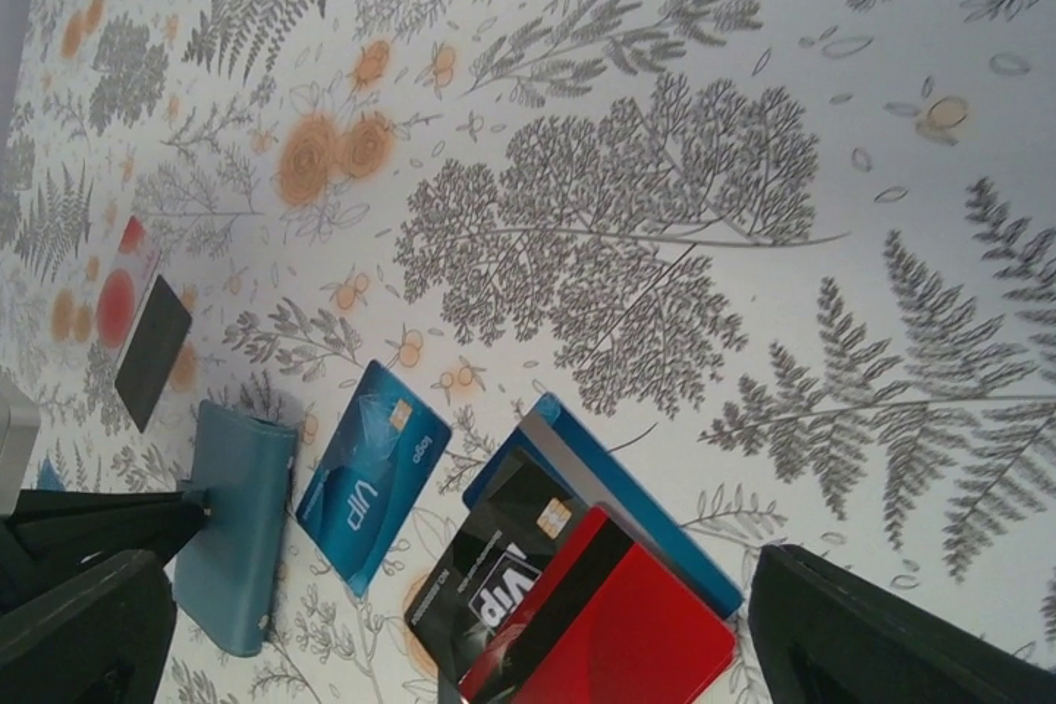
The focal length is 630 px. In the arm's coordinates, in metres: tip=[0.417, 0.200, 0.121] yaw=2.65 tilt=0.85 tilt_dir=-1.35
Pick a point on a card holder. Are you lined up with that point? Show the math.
Card holder: at (247, 446)
Going straight down, the gripper lands at: (697, 522)
Gap right in the image ≈ -0.191 m
Gap up in the image ≈ 0.024 m
Image right, in the arm's axes = (cos(yaw), sin(yaw)) = (cos(2.65), sin(2.65)) = (-0.882, 0.472)
Image up, in the arm's axes = (-sin(yaw), cos(yaw)) = (-0.472, -0.882)
Move = gap right × image right + gap up × image up = -0.191 × (-0.882, 0.472) + 0.024 × (-0.472, -0.882) = (0.157, -0.111) m
New position = tip + move = (0.417, 0.200) + (0.157, -0.111) = (0.574, 0.089) m
Distance to move = √(0.157² + (-0.111)²) = 0.192 m
Lined up (within 0.02 m)? 0.192 ≥ 0.02, so no
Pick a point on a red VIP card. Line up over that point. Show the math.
Red VIP card: at (618, 638)
Going straight down, the gripper lands at: (697, 522)
Gap right in the image ≈ -0.025 m
Gap up in the image ≈ -0.035 m
Image right, in the arm's axes = (cos(yaw), sin(yaw)) = (cos(2.65), sin(2.65)) = (-0.882, 0.472)
Image up, in the arm's axes = (-sin(yaw), cos(yaw)) = (-0.472, -0.882)
Move = gap right × image right + gap up × image up = -0.025 × (-0.882, 0.472) + (-0.035) × (-0.472, -0.882) = (0.039, 0.019) m
New position = tip + move = (0.417, 0.200) + (0.039, 0.019) = (0.456, 0.219) m
Distance to move = √(0.039² + 0.019²) = 0.043 m
Lined up before the move (within 0.02 m)? 0.043 ≥ 0.02, so no
